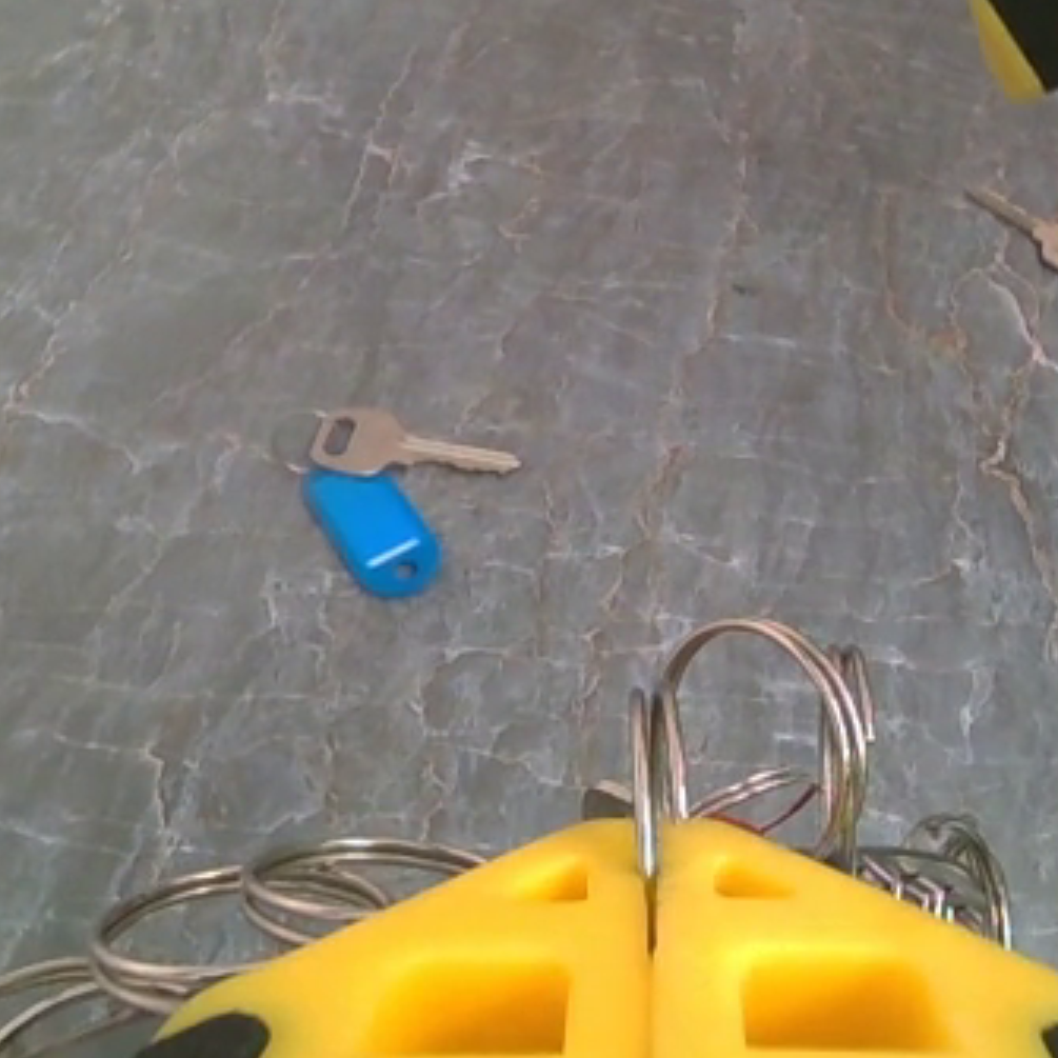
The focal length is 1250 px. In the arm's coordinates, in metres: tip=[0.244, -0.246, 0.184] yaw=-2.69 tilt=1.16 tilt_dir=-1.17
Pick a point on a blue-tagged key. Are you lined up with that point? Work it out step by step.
Blue-tagged key: at (374, 538)
Where the gripper would land if lowered vertically: below the picture
Offset right in the picture: about -0.053 m
Offset up in the picture: about 0.142 m
Picture right, in the arm's axes = (cos(yaw), sin(yaw)) = (cos(-2.69), sin(-2.69)) = (-0.900, -0.436)
Picture up, in the arm's axes = (-sin(yaw), cos(yaw)) = (0.436, -0.900)
Move = offset right * picture right + offset up * picture up = -0.053 * (-0.900, -0.436) + 0.142 * (0.436, -0.900) = (0.110, -0.105) m
Target = tip + move = (0.244, -0.246) + (0.110, -0.105) = (0.354, -0.351) m
Length of the move = sqrt(0.110^2 + (-0.105)^2) = 0.152 m
Lined up (within 0.02 m)? 0.152 >= 0.02, so no
